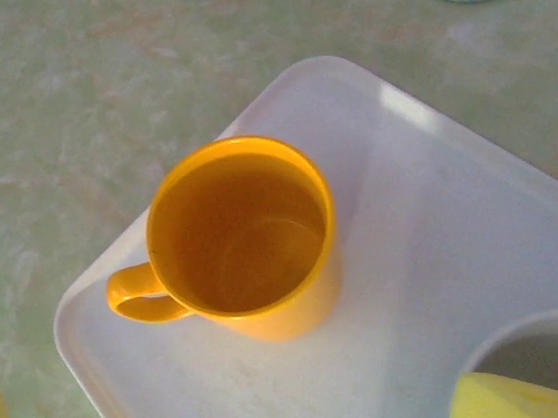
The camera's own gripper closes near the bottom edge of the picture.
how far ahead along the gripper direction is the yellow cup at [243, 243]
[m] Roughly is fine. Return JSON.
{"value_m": 0.18}
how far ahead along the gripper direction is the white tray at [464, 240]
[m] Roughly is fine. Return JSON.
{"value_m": 0.15}
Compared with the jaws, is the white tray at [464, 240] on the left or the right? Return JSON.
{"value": "right"}
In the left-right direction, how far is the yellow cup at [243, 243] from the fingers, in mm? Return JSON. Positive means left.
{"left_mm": -13}
